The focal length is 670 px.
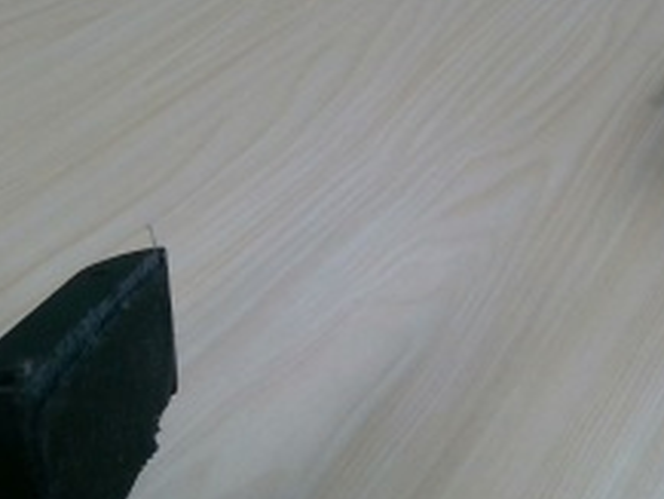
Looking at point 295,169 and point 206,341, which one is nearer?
point 206,341

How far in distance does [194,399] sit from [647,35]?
0.338 meters

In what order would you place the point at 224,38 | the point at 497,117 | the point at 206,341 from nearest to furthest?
the point at 206,341 < the point at 497,117 < the point at 224,38

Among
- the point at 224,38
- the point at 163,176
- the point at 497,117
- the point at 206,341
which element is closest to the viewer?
the point at 206,341

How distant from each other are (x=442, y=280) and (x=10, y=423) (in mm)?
233

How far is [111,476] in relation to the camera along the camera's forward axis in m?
0.080

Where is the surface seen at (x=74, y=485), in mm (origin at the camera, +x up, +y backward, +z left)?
(-25, -72, 27)

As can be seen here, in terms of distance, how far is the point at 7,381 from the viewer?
0.067m

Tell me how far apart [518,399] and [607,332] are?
0.171 ft

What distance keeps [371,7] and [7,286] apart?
251mm

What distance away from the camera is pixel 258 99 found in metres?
0.346

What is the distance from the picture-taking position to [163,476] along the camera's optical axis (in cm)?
23.6

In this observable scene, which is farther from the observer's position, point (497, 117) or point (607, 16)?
point (607, 16)

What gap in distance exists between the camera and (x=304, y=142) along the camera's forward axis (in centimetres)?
32.9

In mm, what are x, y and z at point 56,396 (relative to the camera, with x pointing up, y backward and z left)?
(-15, -68, 27)

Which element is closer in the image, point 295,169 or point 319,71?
point 295,169

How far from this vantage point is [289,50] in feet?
1.211

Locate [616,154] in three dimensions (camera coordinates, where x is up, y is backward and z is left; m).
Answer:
(0.049, -0.332, -0.147)

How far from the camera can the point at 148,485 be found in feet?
0.769

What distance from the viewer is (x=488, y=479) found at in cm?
23.7

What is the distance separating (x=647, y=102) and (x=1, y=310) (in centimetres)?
33.4

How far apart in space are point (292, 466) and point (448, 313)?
88 mm

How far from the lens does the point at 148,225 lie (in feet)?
0.975
